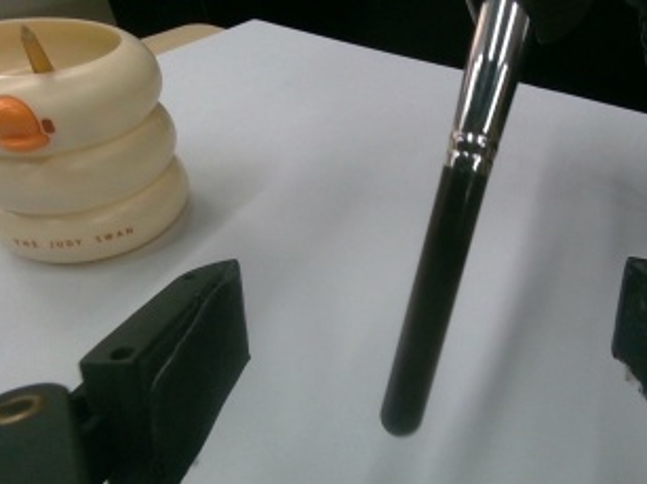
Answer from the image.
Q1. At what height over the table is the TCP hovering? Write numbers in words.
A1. Four inches.

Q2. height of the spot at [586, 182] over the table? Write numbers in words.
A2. Zero inches.

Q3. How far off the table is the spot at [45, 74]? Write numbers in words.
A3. Four inches.

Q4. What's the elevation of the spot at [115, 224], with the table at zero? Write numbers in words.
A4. One inch.

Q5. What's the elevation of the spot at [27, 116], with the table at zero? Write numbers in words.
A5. Three inches.

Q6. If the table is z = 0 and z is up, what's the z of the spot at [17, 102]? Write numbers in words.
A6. Four inches.

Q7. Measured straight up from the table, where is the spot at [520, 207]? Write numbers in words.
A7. Zero inches.

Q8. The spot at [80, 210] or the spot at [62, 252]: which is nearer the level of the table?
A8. The spot at [62, 252].

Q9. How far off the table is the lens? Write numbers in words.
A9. Seven inches.

